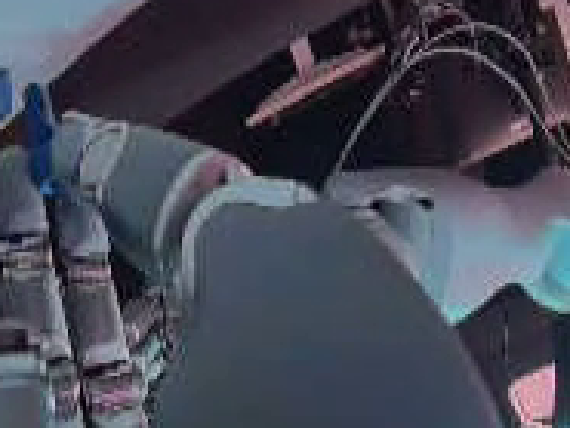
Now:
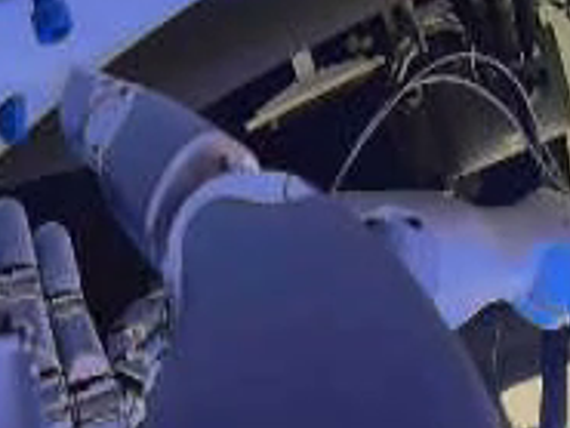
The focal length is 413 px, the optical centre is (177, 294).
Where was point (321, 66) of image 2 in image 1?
[322, 58]
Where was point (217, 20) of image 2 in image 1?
out of view
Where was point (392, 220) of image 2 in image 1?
[402, 201]
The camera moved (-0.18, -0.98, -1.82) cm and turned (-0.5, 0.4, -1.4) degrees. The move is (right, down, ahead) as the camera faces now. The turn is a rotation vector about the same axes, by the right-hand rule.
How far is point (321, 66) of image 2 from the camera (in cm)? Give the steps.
Same point in image 1: (322, 58)
Lens distortion: too large to triangulate
Estimated depth ≈ 138.6 cm
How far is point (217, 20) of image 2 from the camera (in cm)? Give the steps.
Same point in image 1: out of view, so can't triangulate
Estimated depth ≈ 28.9 cm
